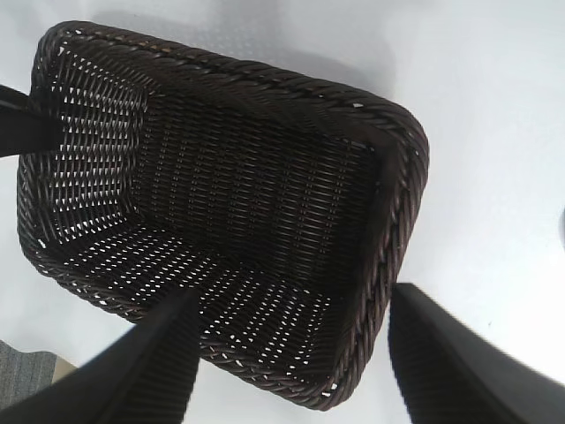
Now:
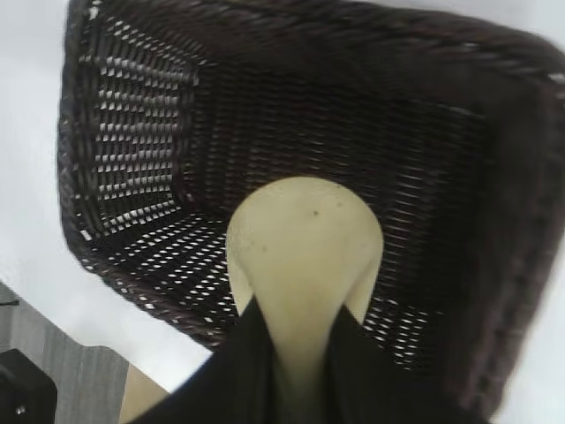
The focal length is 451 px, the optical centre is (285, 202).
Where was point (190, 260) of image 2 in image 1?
[138, 263]
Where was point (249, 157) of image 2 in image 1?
[192, 175]
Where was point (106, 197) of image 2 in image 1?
[61, 209]
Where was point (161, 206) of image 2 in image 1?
[109, 217]
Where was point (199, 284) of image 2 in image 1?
[147, 283]
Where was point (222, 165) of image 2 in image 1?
[168, 182]
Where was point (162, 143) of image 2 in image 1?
[113, 161]
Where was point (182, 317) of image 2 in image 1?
[132, 310]
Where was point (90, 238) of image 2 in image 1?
[45, 246]
